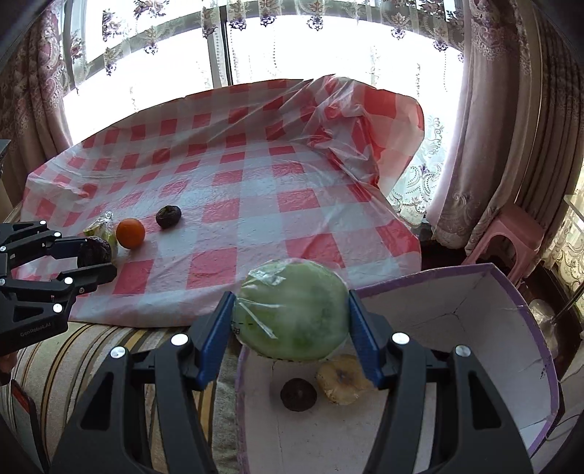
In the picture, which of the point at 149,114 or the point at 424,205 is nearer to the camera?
the point at 149,114

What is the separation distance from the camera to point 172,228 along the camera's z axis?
0.30 meters

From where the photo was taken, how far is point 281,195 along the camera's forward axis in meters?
0.34

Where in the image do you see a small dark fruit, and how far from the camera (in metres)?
[298,394], 0.204 metres

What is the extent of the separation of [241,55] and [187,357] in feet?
2.67

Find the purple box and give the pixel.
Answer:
(511, 292)

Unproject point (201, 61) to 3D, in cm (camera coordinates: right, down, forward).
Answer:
(-33.0, -65.7, 58.2)

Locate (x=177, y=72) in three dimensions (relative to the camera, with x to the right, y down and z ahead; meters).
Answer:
(-0.411, -0.606, 0.565)

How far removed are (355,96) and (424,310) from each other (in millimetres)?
341

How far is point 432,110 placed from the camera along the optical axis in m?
0.69

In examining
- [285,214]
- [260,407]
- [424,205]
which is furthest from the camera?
[424,205]

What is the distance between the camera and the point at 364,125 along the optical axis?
31.6cm

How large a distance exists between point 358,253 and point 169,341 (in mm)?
209

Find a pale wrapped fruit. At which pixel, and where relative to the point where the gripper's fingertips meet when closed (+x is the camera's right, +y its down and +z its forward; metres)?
[341,379], offset (0.055, 0.117, 0.079)

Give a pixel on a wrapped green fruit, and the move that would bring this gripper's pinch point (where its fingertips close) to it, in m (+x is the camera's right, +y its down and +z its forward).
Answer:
(292, 314), offset (0.000, 0.000, -0.024)

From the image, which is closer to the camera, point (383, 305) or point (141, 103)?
point (383, 305)

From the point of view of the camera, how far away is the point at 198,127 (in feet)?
1.83

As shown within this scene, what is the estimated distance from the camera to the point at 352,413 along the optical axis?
0.646 ft

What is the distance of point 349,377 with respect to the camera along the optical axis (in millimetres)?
210

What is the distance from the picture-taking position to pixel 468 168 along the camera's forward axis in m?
0.70

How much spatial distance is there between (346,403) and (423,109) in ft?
3.28
